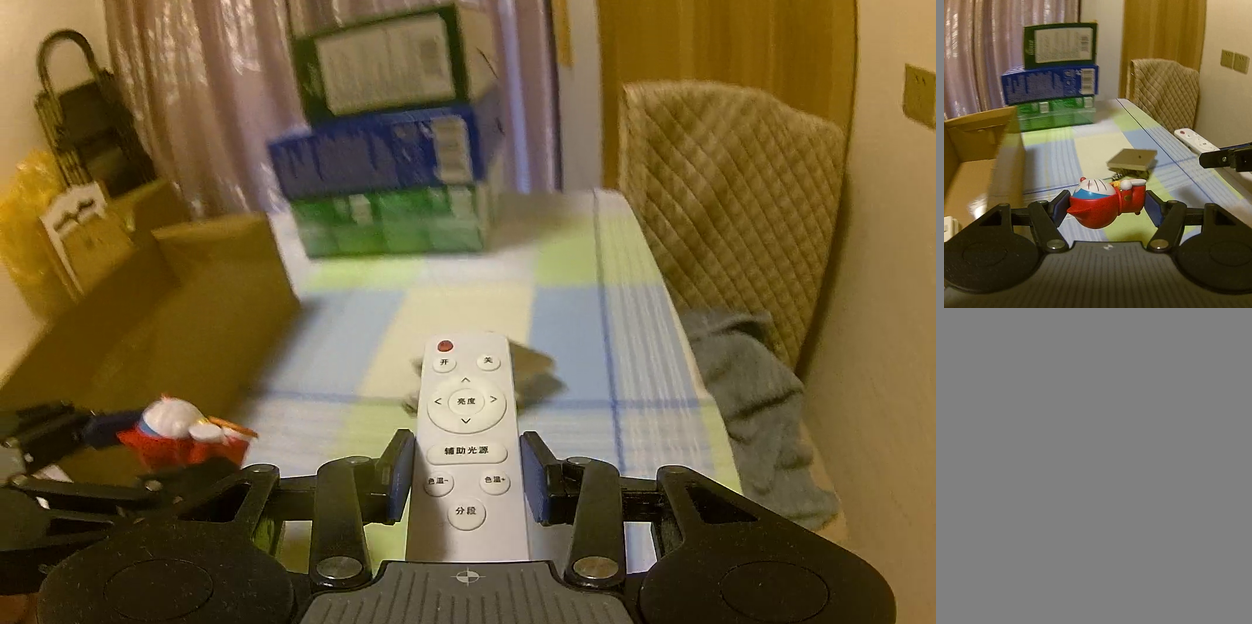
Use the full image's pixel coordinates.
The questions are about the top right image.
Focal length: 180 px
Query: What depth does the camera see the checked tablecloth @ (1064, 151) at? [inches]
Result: 17.3 inches.
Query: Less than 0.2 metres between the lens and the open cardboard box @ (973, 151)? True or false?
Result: False.
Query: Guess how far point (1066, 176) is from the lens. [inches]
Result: 14.5 inches.
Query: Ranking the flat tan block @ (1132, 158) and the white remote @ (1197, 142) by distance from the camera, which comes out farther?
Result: The flat tan block.
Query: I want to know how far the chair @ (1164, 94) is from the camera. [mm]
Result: 752 millimetres.
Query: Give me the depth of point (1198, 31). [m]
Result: 0.661 metres.
